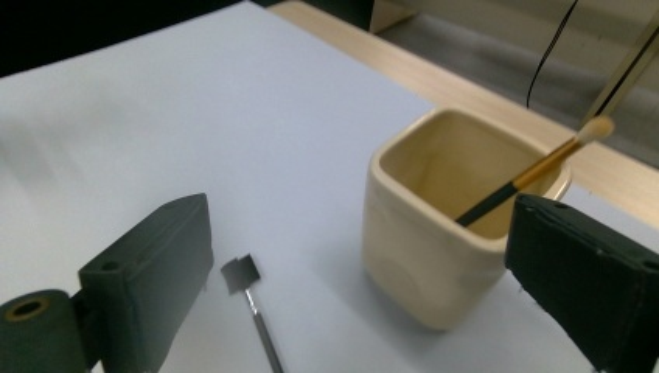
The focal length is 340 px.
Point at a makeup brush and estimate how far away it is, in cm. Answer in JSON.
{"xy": [597, 128], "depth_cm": 15.4}
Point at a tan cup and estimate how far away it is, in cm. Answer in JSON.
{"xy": [456, 156], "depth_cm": 22.0}
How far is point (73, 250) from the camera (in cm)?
27.4
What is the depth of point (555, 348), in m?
0.217
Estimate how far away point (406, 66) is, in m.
0.483
